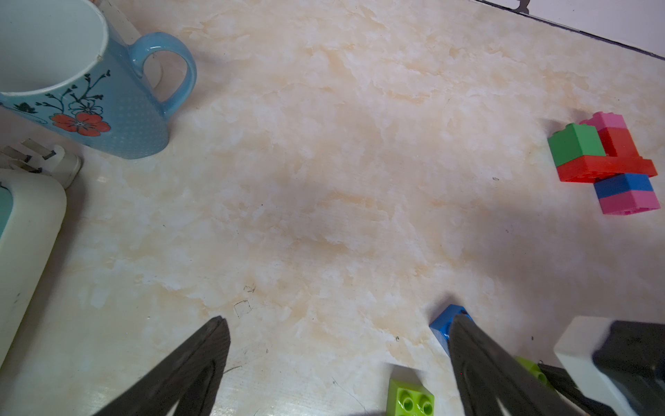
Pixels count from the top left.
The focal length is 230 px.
the mug at <74, 84> offset from gripper (L/R):
15.6 cm left.
forward distance from fingertips along the gripper's pointing direction to the mug at <74, 84>:
9.1 cm.
vertical gripper jog to the mug at <74, 84> in wrist frame:
8.3 cm up.
